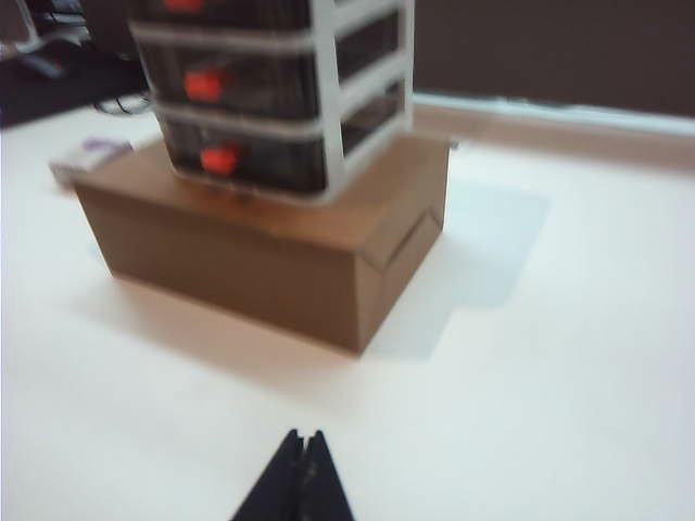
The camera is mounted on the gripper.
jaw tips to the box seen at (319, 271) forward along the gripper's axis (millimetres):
186
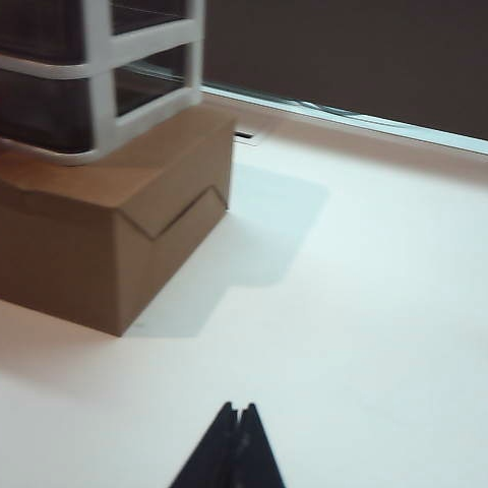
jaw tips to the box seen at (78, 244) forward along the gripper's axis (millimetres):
150
